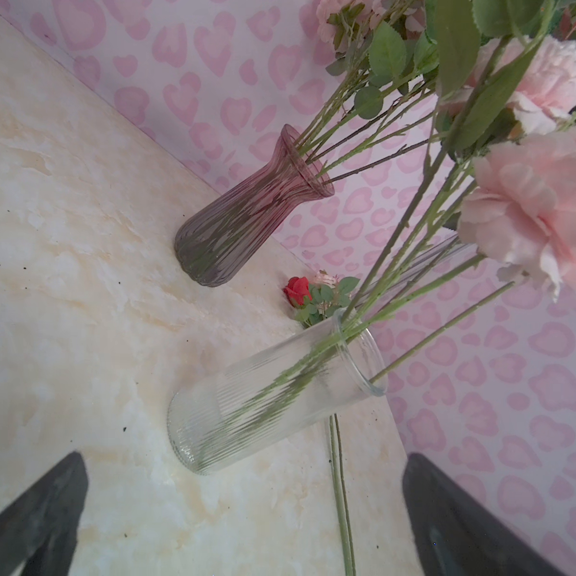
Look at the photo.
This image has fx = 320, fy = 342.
- Relative to the ribbed purple vase, is the pink bloom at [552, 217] farther from or closer to the camera?
= closer
- Seen in the photo, is the ribbed purple vase positioned left or right of the pink bloom?
= left
